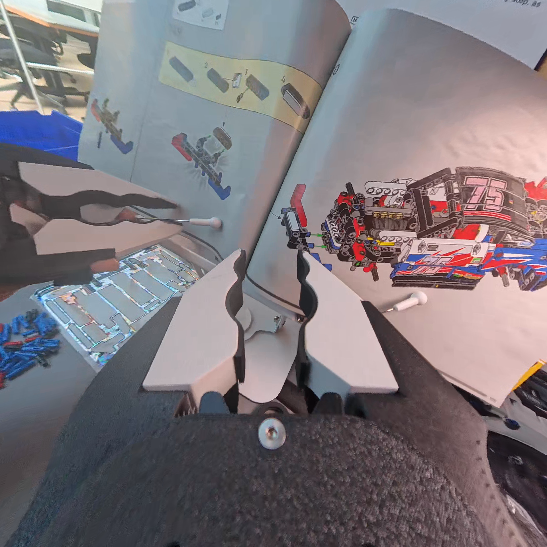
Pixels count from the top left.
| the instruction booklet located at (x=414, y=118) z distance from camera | 14.3 cm. |
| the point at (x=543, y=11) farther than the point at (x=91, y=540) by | 9.5 cm. |
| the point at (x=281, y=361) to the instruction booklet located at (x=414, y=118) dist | 30.3 cm. |
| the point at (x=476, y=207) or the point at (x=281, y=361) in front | The point at (x=476, y=207). |
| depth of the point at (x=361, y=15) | 14.2 cm. |
